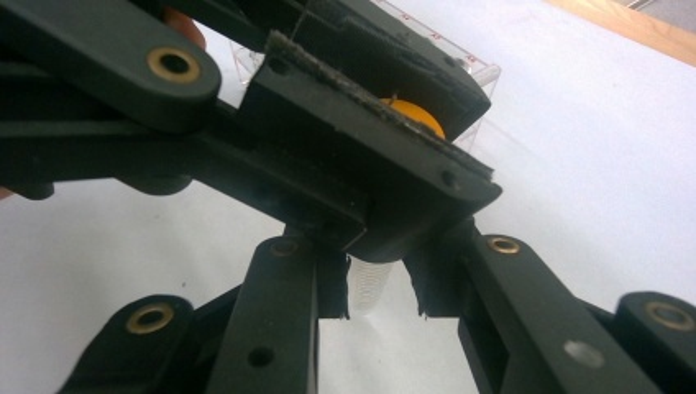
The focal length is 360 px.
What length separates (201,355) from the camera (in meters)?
0.06

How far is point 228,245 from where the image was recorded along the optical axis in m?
0.20

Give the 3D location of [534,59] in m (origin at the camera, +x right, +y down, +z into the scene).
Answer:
(0.155, -0.114, 0.295)

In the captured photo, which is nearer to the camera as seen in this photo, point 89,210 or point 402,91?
point 402,91

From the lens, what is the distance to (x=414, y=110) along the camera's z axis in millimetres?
66

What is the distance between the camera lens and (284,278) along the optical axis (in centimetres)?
6.5

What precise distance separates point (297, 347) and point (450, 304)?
0.149 feet

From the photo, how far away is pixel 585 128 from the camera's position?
9.77 inches

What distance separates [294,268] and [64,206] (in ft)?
0.70

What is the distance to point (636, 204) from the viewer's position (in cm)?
21.2

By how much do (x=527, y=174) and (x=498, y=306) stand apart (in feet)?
0.62

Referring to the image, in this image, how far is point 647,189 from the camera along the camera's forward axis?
218 millimetres

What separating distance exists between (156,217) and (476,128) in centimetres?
21.3

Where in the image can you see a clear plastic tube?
[366, 284]

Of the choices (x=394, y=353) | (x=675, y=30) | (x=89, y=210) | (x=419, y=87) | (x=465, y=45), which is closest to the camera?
(x=419, y=87)

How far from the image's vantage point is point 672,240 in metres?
0.20

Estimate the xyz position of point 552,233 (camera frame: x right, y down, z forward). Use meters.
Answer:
(0.116, 0.021, 0.201)

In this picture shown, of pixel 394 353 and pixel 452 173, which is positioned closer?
pixel 452 173
